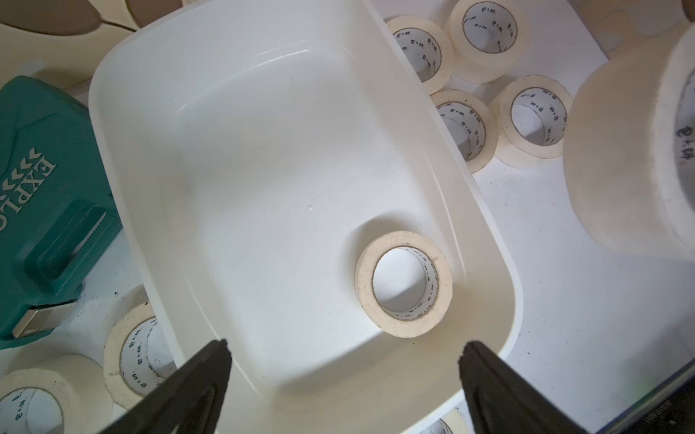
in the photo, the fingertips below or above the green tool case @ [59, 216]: Below.
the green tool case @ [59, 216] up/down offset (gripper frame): 3 cm down.
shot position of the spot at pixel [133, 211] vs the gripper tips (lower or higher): Higher.
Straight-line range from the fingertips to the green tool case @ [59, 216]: 37 cm.
